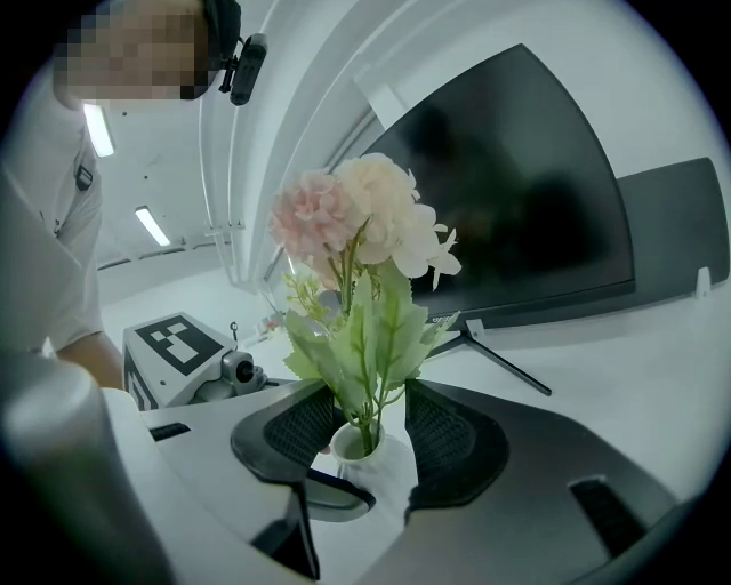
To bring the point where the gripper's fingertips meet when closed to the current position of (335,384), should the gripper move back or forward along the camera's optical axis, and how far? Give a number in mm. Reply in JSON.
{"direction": "back", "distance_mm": 27}

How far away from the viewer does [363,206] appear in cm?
6.7

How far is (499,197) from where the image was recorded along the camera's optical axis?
0.178 meters

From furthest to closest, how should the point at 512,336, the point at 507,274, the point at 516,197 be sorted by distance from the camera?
the point at 512,336 → the point at 507,274 → the point at 516,197

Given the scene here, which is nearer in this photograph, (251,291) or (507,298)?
(507,298)

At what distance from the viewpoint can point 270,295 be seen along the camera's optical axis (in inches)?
126.59

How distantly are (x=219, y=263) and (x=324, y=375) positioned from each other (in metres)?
4.518

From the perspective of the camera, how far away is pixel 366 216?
2.68 inches

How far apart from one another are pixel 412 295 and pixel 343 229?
292mm

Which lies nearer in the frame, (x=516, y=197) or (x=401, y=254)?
(x=401, y=254)

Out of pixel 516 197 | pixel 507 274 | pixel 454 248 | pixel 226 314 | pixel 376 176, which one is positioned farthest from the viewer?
pixel 226 314

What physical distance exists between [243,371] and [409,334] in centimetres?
12.9

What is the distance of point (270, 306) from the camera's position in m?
3.262

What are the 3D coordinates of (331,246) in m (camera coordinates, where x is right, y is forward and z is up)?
(-0.015, 0.072, 0.020)

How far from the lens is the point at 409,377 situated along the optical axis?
0.088 m

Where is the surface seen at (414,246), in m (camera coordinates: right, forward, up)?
(0.022, 0.078, 0.021)

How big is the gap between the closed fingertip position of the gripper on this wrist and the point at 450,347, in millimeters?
330

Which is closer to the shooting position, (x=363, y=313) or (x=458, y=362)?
(x=363, y=313)

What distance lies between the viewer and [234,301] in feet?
10.257

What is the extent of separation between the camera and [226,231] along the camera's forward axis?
4.754ft

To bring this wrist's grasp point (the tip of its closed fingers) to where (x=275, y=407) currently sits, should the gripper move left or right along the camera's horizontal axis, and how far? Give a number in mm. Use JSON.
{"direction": "left", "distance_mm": 28}

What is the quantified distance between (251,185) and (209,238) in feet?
9.627

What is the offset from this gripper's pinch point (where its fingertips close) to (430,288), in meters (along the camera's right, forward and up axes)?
(0.121, 0.194, 0.059)

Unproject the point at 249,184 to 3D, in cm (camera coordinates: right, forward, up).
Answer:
(-102.8, 120.2, 94.4)

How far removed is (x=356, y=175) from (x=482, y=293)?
260 millimetres

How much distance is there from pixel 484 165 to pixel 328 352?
0.283 m

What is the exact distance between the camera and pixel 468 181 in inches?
7.74
